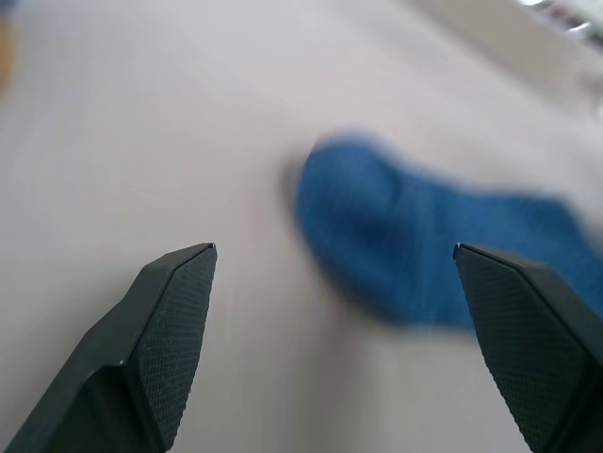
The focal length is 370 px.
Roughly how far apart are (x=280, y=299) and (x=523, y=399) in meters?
0.066

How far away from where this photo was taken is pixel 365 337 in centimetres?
11.6

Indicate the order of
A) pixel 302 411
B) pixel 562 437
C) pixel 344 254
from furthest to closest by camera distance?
pixel 344 254 → pixel 302 411 → pixel 562 437

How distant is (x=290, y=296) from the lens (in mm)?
115

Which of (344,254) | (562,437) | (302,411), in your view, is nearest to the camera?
(562,437)

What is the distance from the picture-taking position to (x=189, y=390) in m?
0.080

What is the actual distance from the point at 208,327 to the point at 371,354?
0.050 meters

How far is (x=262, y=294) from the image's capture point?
0.364ft

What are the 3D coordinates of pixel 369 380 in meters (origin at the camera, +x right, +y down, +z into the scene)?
(0.020, 0.044, 0.107)

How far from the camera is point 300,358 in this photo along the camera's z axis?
104 millimetres

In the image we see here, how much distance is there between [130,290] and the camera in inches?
2.74

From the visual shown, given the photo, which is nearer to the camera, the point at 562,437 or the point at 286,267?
the point at 562,437

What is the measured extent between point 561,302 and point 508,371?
2.0cm

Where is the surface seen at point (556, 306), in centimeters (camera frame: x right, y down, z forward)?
(4.5, 1.4, 6.4)

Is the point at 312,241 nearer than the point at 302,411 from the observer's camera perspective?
No

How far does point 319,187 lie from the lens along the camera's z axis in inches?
5.57

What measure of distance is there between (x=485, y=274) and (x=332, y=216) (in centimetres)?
6.2

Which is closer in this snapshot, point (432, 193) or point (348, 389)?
point (348, 389)

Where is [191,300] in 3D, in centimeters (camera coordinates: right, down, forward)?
(-2.4, 1.6, 8.1)

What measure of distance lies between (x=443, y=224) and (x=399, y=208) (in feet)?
0.084

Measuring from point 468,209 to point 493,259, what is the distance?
0.300 feet

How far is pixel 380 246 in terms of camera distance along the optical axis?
13.3 centimetres

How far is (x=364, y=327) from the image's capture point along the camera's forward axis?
0.118 metres
